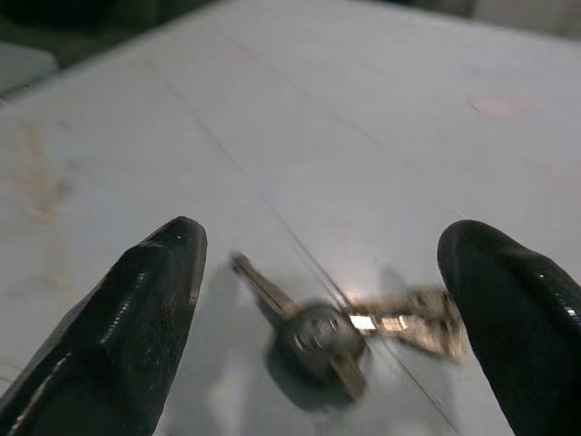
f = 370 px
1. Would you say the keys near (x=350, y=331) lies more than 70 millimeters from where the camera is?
yes
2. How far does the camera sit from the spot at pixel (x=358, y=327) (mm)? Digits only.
152
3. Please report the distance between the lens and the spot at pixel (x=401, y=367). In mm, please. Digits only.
140
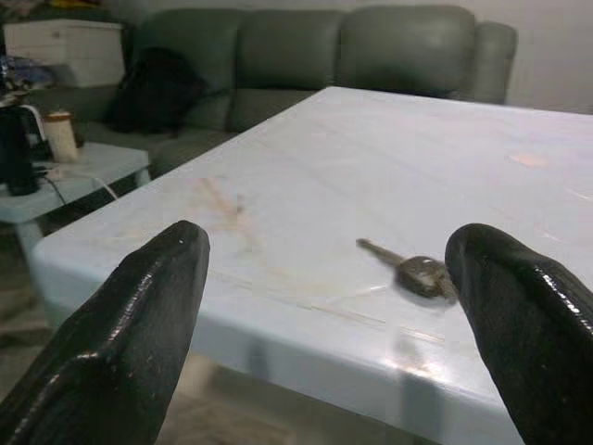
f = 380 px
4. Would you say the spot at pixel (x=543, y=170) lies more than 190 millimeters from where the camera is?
yes
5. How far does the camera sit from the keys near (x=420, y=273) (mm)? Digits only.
237
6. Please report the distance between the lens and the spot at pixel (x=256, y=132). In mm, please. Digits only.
560
